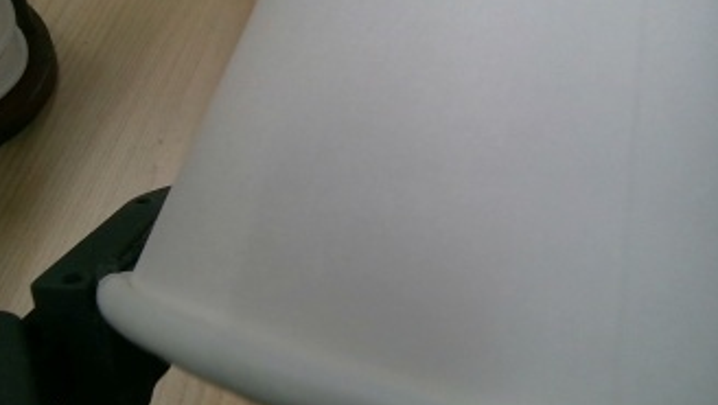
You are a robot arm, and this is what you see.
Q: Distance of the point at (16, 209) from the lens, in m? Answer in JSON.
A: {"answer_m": 0.183}
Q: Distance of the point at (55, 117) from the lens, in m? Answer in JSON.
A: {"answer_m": 0.207}
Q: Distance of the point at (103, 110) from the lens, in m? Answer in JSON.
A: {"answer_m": 0.215}
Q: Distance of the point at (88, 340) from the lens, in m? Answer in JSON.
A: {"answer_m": 0.063}
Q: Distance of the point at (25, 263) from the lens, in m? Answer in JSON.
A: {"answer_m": 0.174}
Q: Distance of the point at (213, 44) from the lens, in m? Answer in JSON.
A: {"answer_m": 0.251}
